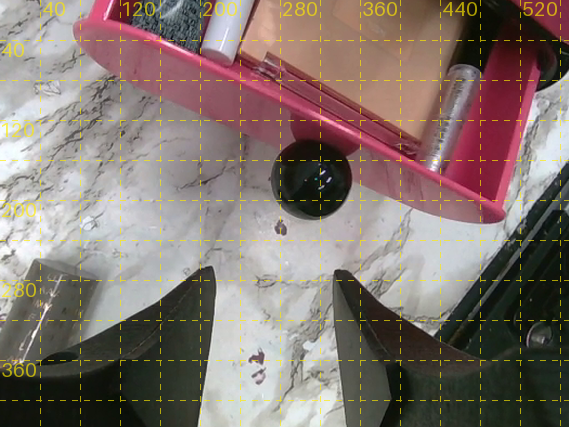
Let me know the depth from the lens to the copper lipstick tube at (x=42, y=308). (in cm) 19 centimetres
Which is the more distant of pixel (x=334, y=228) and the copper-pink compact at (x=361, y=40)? Pixel (x=334, y=228)
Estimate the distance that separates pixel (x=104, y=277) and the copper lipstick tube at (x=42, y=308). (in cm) 4 centimetres
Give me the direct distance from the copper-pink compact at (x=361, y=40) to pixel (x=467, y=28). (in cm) 5 centimetres
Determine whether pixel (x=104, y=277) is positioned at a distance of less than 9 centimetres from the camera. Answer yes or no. No
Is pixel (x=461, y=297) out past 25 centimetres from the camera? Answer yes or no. Yes
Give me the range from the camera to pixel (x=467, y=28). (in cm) 19 centimetres
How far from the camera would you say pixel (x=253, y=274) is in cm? 25 centimetres
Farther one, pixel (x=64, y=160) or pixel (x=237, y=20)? Pixel (x=64, y=160)
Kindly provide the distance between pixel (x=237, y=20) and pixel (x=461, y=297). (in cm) 25 centimetres
